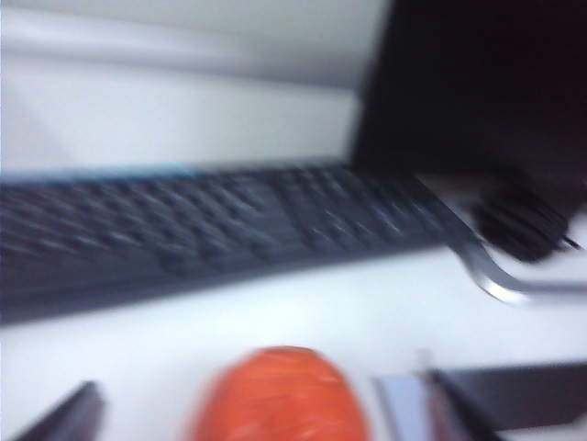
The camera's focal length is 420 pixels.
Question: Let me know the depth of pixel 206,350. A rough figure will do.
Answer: 24cm

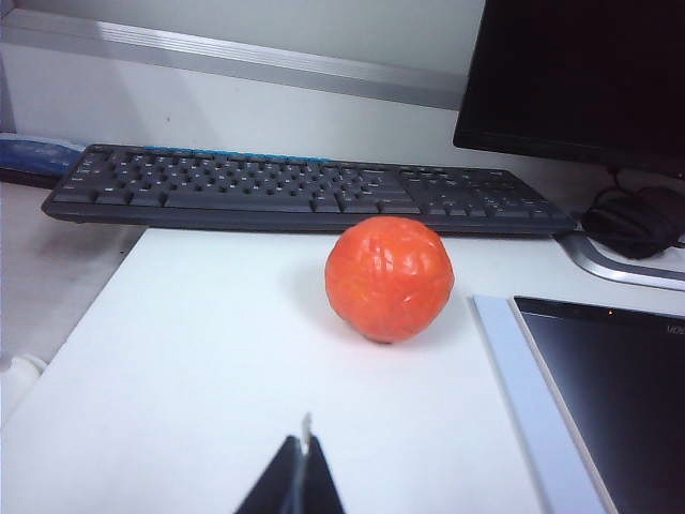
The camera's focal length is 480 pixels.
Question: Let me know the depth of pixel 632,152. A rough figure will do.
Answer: 41cm

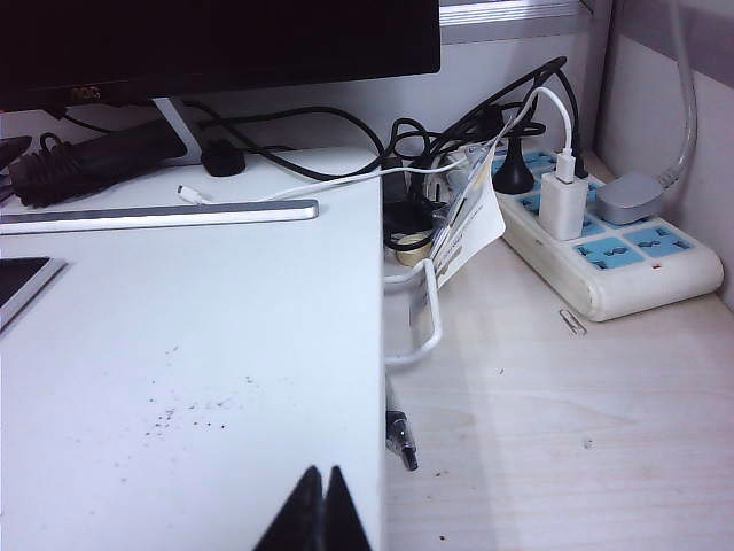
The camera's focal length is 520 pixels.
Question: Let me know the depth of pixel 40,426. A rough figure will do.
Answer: 23cm

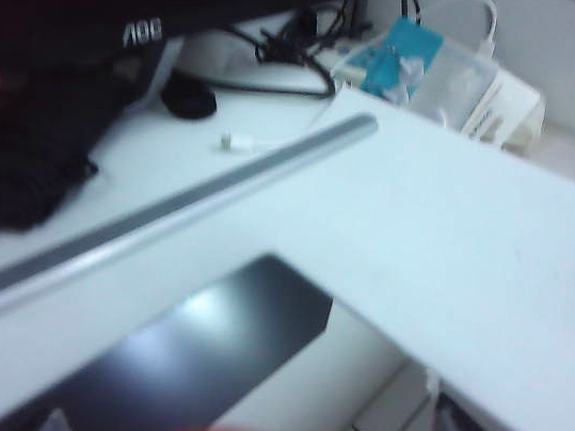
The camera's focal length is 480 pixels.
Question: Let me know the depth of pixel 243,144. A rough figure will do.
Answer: 34cm

